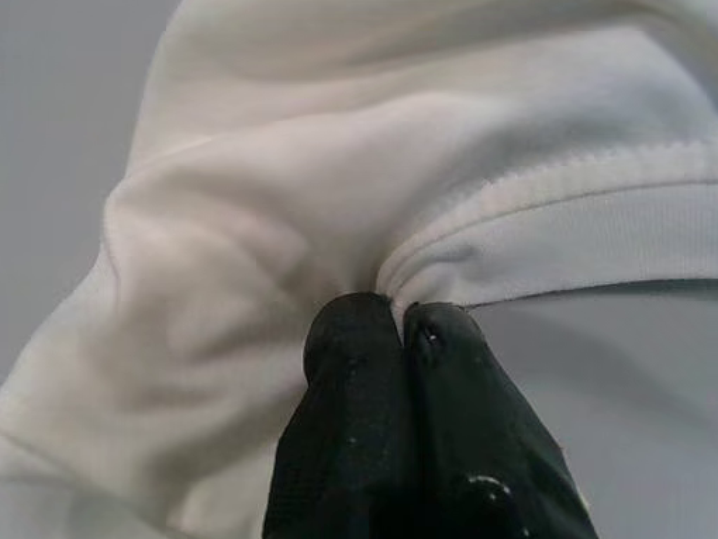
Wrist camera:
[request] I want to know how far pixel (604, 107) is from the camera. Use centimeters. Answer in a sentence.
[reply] Pixel (604, 107) sits 8.4 cm from the camera.
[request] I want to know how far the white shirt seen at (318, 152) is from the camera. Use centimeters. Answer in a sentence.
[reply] The white shirt seen at (318, 152) sits 8.9 cm from the camera.
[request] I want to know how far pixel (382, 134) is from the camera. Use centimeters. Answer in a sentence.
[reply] Pixel (382, 134) sits 8.7 cm from the camera.
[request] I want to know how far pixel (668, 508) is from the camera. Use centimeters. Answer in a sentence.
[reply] Pixel (668, 508) sits 8.2 cm from the camera.
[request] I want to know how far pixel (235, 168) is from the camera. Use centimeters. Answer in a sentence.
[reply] Pixel (235, 168) sits 9.2 cm from the camera.
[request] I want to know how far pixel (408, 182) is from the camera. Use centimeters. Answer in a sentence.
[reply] Pixel (408, 182) sits 8.8 cm from the camera.
